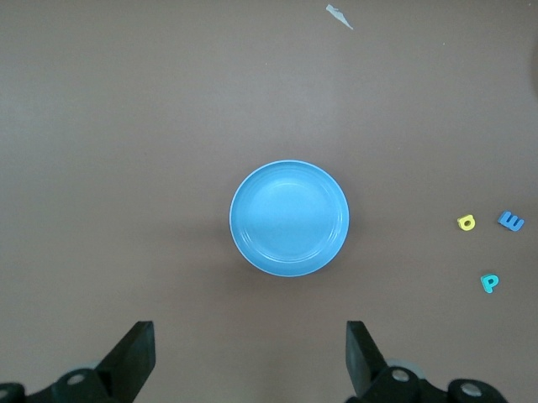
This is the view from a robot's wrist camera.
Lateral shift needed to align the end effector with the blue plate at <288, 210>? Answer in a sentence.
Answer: The left/right gap between the gripper fingers and the blue plate at <288, 210> measures 4 cm right.
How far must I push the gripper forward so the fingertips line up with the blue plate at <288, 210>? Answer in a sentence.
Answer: The blue plate at <288, 210> lies ahead of the gripper tips, along the gripper axis, by 39 cm.
